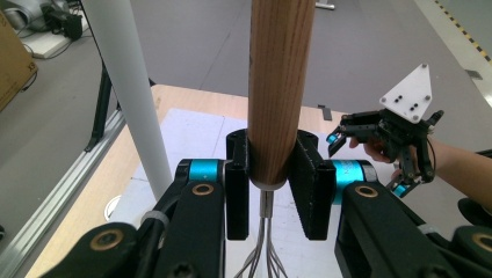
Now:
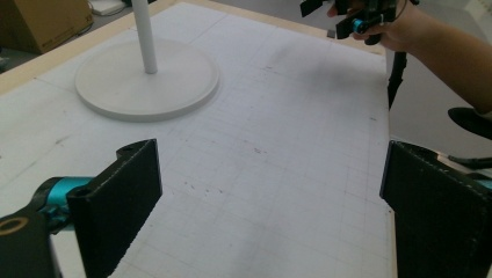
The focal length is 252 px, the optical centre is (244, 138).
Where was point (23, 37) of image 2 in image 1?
out of view
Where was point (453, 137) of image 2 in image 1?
hidden
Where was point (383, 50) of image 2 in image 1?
hidden
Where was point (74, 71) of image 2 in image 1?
out of view
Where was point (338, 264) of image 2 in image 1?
out of view
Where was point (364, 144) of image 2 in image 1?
out of view
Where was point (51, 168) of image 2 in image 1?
out of view
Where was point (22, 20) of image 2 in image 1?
out of view
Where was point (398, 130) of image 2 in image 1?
hidden
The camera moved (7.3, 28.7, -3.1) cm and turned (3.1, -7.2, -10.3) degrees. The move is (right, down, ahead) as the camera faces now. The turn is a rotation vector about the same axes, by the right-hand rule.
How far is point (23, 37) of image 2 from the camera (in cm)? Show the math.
In image 1: out of view, so can't triangulate
Estimated depth ≈ 147.8 cm
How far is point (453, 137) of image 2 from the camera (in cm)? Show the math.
In image 1: hidden, so can't triangulate
Estimated depth ≈ 136.9 cm
